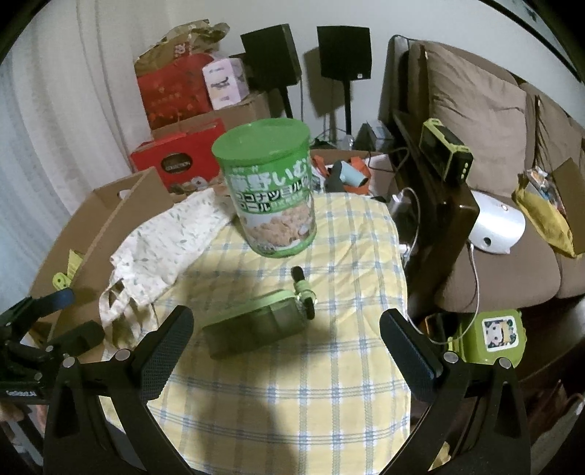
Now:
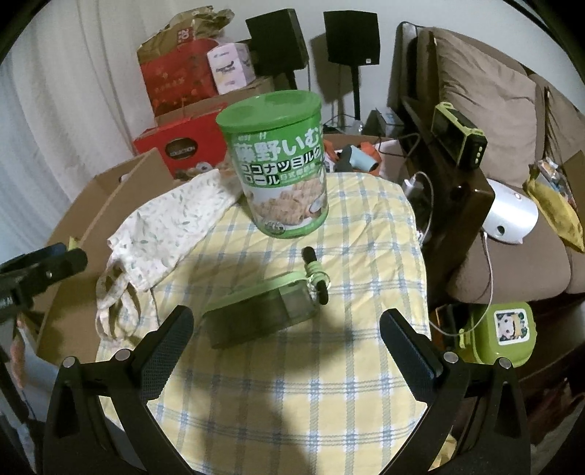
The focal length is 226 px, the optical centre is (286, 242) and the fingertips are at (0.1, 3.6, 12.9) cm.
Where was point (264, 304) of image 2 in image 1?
[257, 319]
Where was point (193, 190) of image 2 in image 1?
[190, 209]
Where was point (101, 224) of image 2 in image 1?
[104, 241]
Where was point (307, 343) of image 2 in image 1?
[297, 353]
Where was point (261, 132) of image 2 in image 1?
[253, 165]
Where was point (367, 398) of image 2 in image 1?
[351, 403]
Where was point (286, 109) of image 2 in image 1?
[276, 144]
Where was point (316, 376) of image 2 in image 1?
[304, 383]
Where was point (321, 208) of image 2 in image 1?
[309, 230]
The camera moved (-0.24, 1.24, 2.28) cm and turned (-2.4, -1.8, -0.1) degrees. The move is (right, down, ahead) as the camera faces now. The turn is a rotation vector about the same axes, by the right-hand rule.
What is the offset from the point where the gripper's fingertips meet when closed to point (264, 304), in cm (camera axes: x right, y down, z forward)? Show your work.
In image 1: (257, 319)
Lens distortion: small
Without the rotation = (257, 319) rotated by (2.4, 1.8, 0.1) degrees = (264, 308)
Shift in y = 308 - 304 = 4 px, too small to triangulate
Depth by eye ≈ 19.1 cm
Right of the camera ≈ -2.0 cm
Down from the camera ≈ 5.4 cm
From the fingertips = (right, down, depth) - fingertips = (-2.0, 5.4, 19.1) - (0.1, 3.6, 12.9) = (-2.1, 1.8, 6.2) cm
Between the fingers? no
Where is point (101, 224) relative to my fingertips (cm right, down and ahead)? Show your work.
In image 1: (104, 241)
Lens distortion: too large to triangulate
Depth by eye ≈ 22.0 cm
Right of the camera ≈ -24.1 cm
Down from the camera ≈ -2.3 cm
From the fingertips = (right, down, depth) - fingertips = (-24.1, -2.3, 22.0) - (0.1, 3.6, 12.9) = (-24.2, -5.9, 9.1) cm
Between the fingers? no
